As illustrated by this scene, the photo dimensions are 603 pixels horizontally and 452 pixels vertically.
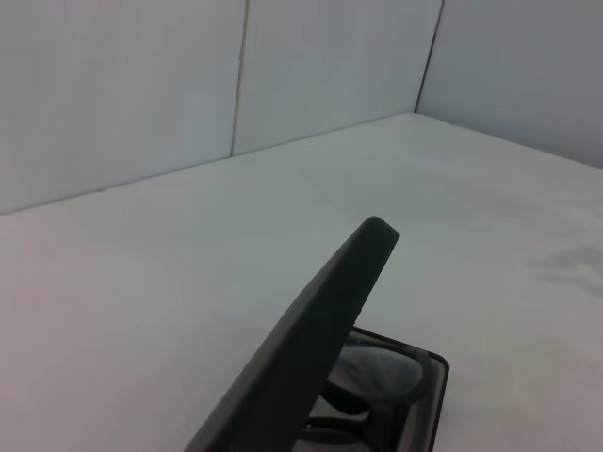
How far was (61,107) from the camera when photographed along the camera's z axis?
36.9cm

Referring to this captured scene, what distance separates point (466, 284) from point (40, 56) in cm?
30.5

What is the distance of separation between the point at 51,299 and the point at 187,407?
0.336 ft

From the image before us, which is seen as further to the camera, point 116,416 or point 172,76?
point 172,76

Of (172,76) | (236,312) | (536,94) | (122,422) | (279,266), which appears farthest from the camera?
(536,94)

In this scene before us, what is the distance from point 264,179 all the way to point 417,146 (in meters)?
0.251

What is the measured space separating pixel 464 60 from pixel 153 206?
1.774 feet

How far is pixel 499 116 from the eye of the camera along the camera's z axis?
780 mm

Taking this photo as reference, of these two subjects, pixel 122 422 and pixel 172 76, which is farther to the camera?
pixel 172 76

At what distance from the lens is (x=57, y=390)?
0.800 feet

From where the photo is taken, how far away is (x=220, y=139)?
0.509m

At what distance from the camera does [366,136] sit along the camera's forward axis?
0.679 m

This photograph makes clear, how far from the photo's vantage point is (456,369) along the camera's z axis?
0.988ft

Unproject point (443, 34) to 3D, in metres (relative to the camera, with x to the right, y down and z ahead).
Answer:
(0.202, -0.265, 0.789)

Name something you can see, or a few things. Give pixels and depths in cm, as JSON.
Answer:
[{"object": "lens", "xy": [378, 371], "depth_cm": 28.1}]

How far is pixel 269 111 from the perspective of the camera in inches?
21.78

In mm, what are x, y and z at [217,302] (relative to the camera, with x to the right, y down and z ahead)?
(-44, 41, 320)

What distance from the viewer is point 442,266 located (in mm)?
407
